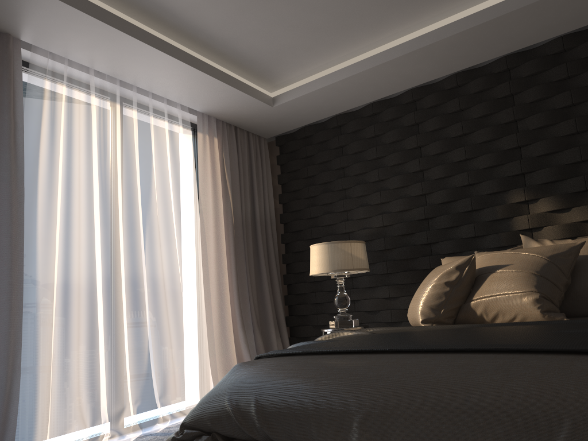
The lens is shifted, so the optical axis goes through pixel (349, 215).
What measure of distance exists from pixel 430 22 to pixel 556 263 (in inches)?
76.5

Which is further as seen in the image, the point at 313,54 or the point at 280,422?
the point at 313,54

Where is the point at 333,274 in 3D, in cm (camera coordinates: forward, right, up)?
(411, -13, -48)

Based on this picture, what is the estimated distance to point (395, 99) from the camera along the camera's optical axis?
4327 mm

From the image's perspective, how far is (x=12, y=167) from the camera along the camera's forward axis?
9.39ft

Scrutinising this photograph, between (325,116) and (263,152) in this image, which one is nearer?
(325,116)

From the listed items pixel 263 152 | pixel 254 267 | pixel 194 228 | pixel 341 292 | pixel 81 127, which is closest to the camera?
pixel 81 127

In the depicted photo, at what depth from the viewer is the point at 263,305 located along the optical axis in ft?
15.2

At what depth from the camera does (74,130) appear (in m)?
3.29

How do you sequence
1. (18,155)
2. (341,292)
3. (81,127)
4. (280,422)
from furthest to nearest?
(341,292) > (81,127) > (18,155) > (280,422)

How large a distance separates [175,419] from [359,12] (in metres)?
3.18

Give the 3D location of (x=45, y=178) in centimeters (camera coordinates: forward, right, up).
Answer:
(310, -187, 22)

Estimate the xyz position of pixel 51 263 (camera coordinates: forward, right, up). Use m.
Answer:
(3.02, -1.78, -0.29)

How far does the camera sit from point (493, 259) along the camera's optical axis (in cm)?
276

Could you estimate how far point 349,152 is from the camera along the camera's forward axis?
4.56 metres

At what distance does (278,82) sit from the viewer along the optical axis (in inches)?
171

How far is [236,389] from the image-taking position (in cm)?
205

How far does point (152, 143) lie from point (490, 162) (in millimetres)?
2548

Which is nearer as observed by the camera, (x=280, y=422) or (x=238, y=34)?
(x=280, y=422)

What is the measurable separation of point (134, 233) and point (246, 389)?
6.62ft

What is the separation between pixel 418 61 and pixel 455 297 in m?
1.90

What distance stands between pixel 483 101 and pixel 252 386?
278 centimetres

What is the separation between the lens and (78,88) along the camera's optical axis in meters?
3.38
